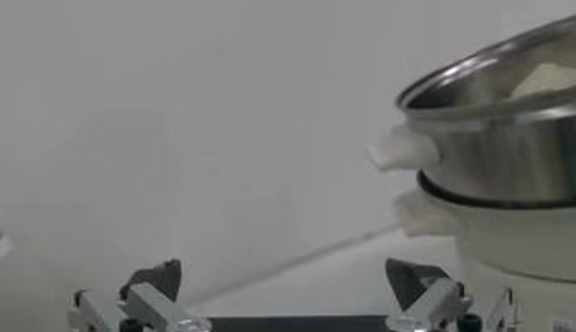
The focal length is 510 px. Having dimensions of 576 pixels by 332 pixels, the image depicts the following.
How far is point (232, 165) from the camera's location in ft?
2.373

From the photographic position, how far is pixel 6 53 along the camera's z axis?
674 millimetres

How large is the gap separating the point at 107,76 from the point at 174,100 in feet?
0.319

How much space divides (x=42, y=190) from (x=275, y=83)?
369 mm

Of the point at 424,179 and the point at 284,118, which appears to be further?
the point at 284,118

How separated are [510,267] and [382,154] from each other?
0.397ft

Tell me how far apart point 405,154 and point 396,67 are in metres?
0.344

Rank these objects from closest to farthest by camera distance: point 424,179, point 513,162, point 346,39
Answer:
point 513,162 < point 424,179 < point 346,39

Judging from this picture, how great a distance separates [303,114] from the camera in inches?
28.07

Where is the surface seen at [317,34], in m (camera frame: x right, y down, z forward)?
(0.039, -0.178, 0.690)

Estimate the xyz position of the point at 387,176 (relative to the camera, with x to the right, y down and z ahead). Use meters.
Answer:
(0.140, 0.014, 0.738)

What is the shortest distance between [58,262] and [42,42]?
0.321 metres

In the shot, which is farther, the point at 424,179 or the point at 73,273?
the point at 73,273

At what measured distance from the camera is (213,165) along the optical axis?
0.722 m

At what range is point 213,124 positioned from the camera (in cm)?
70.9

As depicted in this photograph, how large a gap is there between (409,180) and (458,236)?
337mm

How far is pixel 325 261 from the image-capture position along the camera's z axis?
726mm

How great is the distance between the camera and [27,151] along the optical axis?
705mm

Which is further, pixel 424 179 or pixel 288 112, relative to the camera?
pixel 288 112

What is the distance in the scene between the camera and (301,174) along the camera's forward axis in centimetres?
73.2

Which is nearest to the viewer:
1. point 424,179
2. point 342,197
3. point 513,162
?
point 513,162

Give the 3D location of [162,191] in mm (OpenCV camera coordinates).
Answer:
(-182, 37, 727)

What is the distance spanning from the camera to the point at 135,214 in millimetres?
732
